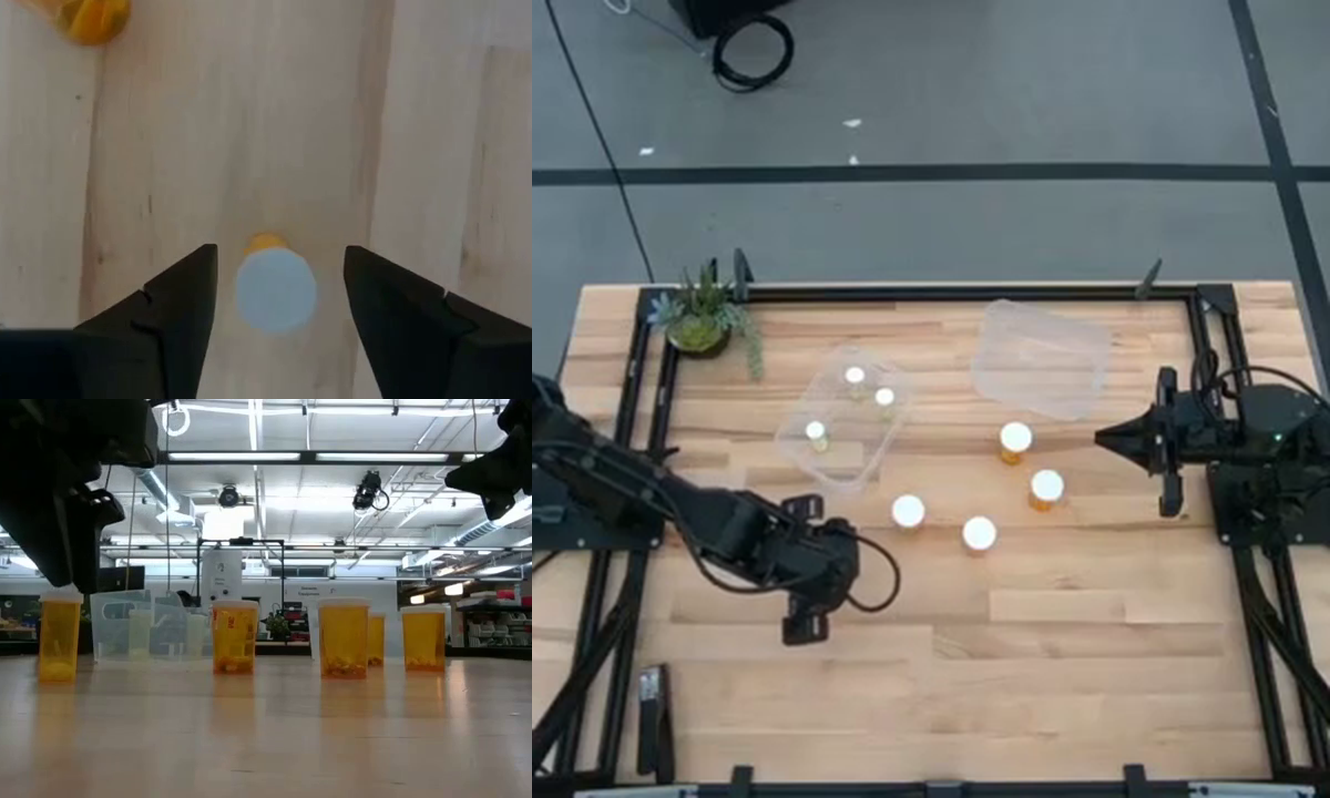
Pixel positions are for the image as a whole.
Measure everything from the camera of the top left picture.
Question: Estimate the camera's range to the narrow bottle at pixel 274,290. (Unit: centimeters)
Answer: 12.1 cm.

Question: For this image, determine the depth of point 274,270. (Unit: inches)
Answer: It's about 4.8 in away.

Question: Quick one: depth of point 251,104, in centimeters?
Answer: 17.8 cm or so.

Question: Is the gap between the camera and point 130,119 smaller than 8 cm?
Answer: No

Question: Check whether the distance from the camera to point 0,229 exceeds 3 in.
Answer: Yes

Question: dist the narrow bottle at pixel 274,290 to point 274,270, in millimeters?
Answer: About 7 mm.

